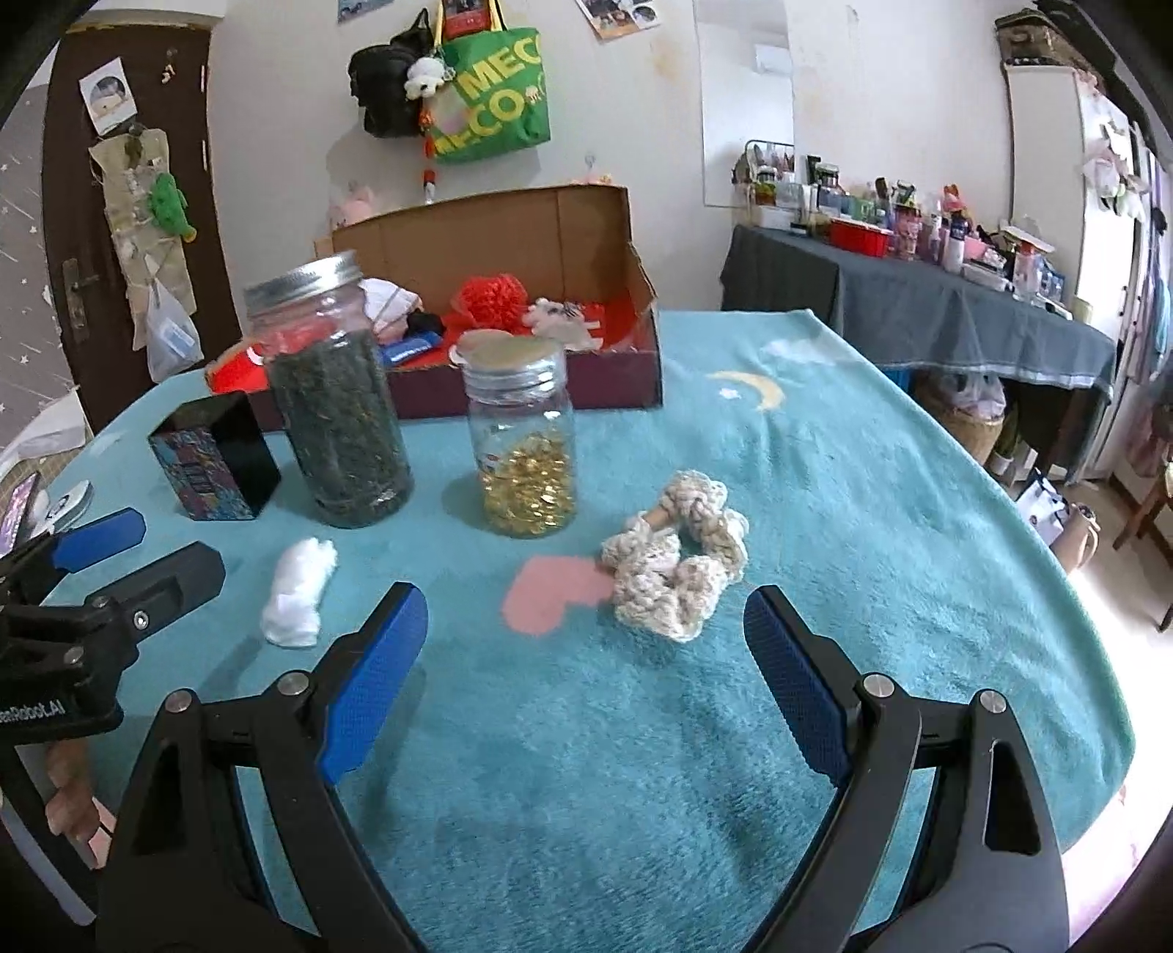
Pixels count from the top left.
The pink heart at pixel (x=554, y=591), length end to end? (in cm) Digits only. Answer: 4.4
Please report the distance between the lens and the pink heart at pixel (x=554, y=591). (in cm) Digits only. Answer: 17.1
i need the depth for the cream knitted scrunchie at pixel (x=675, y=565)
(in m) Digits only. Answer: 0.147
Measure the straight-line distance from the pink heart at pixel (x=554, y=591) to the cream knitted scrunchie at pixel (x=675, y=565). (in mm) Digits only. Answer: 50
